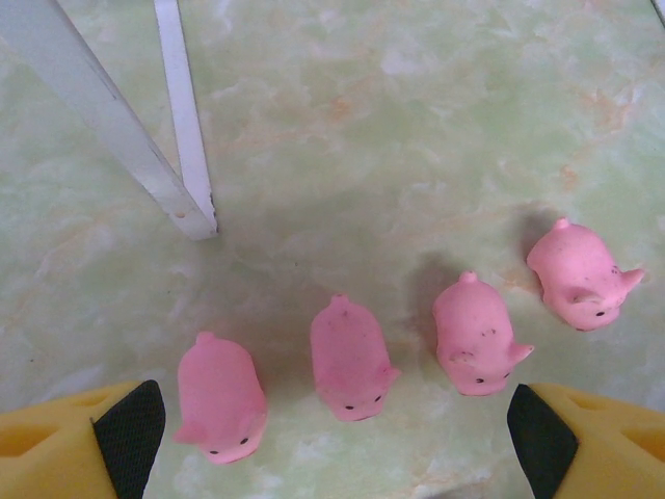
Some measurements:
If the gripper moves right in the camera's view, relative to the pink-topped toy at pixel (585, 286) is it heading toward it or away from it?
Answer:
toward it
Which way, left or right, should the robot turn its wrist to bring the pink-topped toy to the middle of the picture?
Answer:
right
